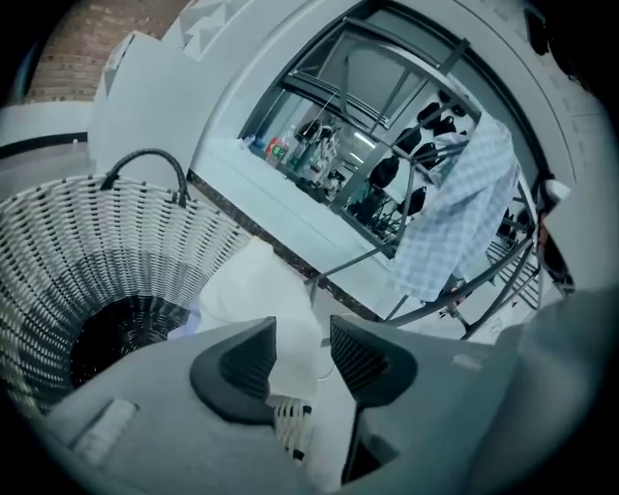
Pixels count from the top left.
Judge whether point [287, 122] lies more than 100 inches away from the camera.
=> nope
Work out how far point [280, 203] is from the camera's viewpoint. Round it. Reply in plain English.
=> It's 31 inches away.
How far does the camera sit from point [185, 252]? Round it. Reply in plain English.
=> Estimated at 9 inches.
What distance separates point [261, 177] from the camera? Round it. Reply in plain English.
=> It's roughly 33 inches from the lens.
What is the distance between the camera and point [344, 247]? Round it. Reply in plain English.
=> Maybe 33 inches.
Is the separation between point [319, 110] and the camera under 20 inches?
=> nope
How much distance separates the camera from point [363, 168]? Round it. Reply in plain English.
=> Its depth is about 33 inches.
